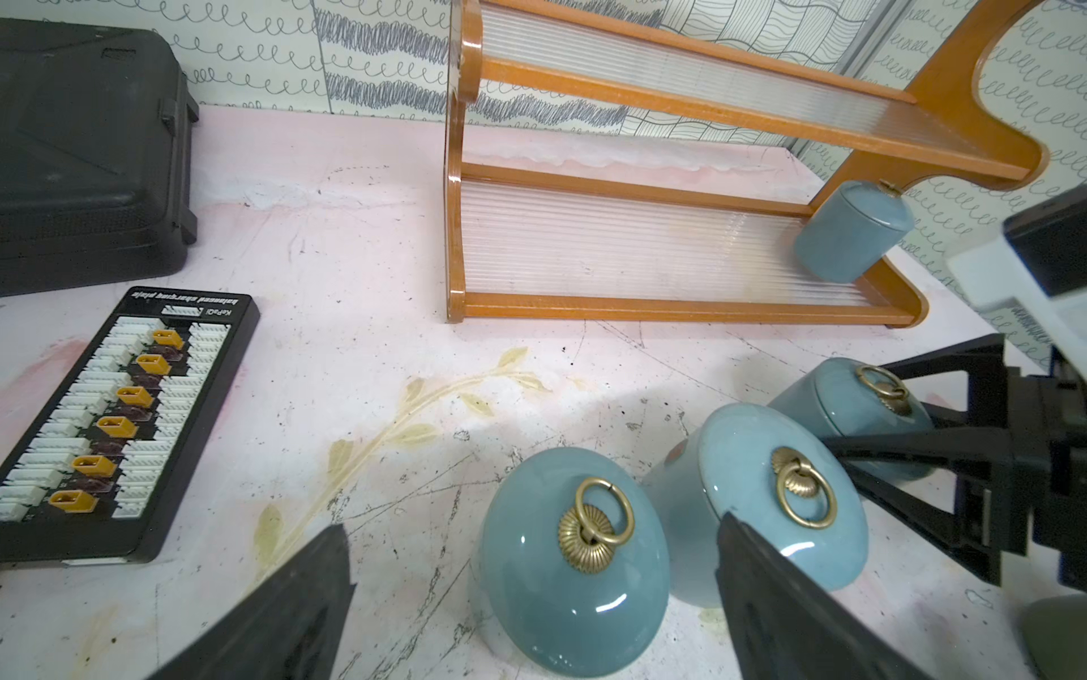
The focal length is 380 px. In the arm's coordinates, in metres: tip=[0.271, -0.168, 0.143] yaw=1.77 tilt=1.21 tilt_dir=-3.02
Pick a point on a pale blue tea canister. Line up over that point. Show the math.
Pale blue tea canister: pixel (568, 565)
Going straight down, the gripper lands at: (505, 591)
Error right in the image: about 0.020 m
Error up in the image: about 0.006 m
Image right, in the arm's axes = (cos(yaw), sin(yaw)) = (cos(1.77), sin(1.77)) = (-0.198, 0.980)
Image up, in the arm's axes = (-sin(yaw), cos(yaw)) = (-0.980, -0.198)
Move = error right * image right + error up * image up = 0.020 * (-0.198, 0.980) + 0.006 * (-0.980, -0.198) = (-0.010, 0.018) m
Target = tip + move = (0.271, -0.168) + (-0.010, 0.018) = (0.261, -0.150) m
Distance to move = sqrt((-0.010)^2 + 0.018^2) = 0.021 m
Lined up to begin with (within 0.02 m)? 0.021 >= 0.02, so no
